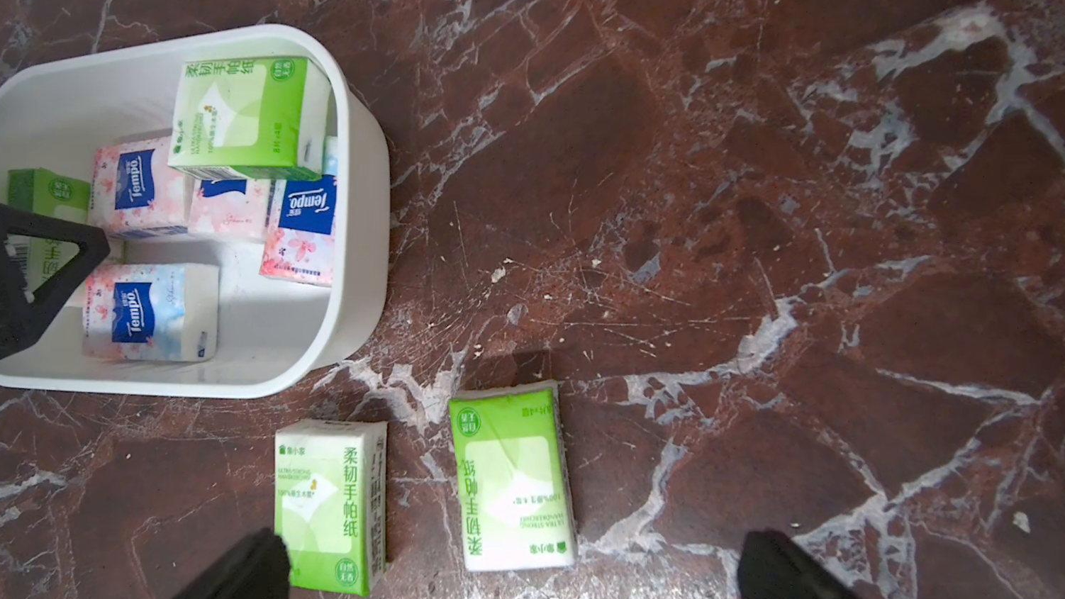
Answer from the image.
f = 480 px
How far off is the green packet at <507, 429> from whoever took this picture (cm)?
Approximately 22.0 cm.
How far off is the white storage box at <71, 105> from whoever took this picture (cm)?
Approximately 28.9 cm.
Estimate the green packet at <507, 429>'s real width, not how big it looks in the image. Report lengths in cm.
Approximately 5.0 cm.
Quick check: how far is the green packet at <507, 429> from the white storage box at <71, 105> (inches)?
Approximately 12.5 in.
